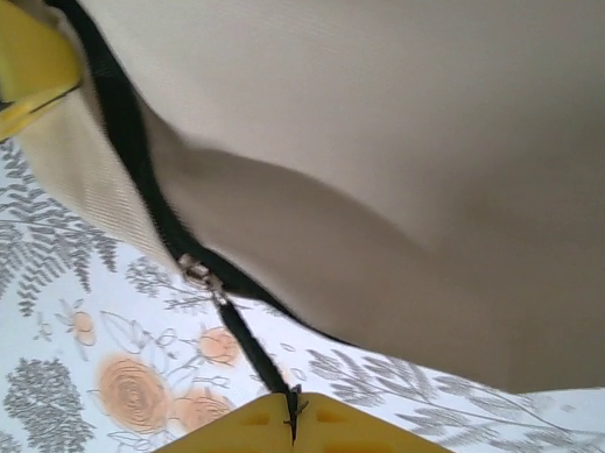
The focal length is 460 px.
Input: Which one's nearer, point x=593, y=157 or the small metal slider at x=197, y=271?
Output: point x=593, y=157
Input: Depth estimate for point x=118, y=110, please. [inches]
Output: roughly 6.7 in
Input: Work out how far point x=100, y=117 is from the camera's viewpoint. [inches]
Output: roughly 6.5 in
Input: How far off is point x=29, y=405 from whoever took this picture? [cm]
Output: roughly 23.5 cm
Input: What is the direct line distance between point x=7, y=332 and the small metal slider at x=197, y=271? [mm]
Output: roughly 133 mm
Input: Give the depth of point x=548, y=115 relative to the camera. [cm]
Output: roughly 14.2 cm
